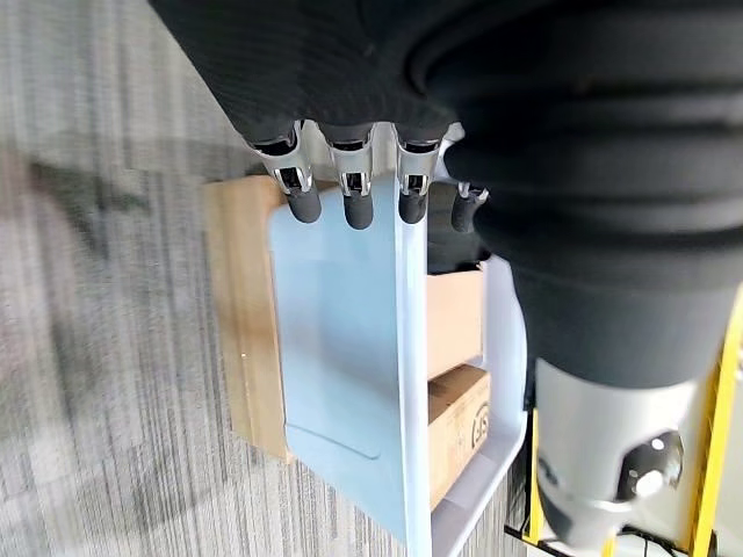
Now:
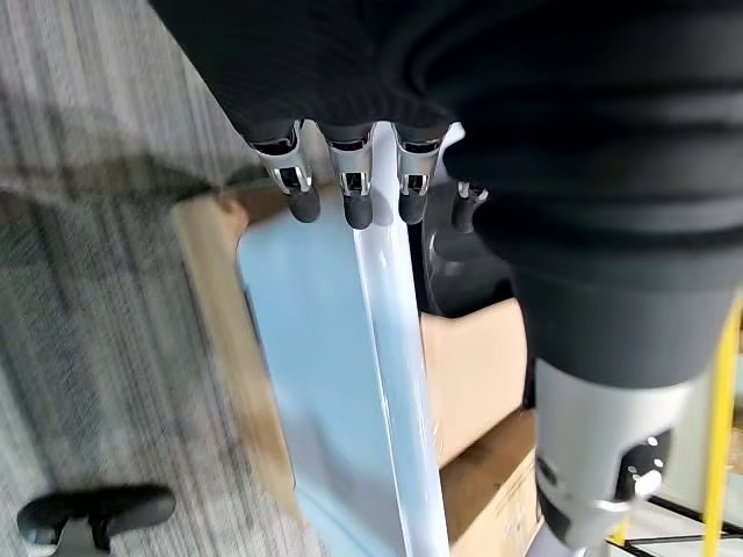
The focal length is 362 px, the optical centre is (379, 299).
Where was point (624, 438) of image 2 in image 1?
on the gripper
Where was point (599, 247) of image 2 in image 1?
on the gripper
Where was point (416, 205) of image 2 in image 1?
on the gripper
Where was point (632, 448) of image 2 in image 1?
on the gripper
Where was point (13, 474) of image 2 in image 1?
[33, 396]
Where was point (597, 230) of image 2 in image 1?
on the gripper
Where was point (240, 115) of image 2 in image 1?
on the gripper
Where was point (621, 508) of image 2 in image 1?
on the gripper
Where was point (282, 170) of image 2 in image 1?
on the gripper
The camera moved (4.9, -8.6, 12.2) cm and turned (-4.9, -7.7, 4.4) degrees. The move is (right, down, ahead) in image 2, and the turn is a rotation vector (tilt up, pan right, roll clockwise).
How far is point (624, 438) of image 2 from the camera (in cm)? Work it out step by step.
Same point in image 1: it moves with the camera, so can't triangulate
Estimated depth ≈ 6.8 cm
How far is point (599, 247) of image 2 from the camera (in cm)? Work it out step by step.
Same point in image 1: it moves with the camera, so can't triangulate
Estimated depth ≈ 5.2 cm
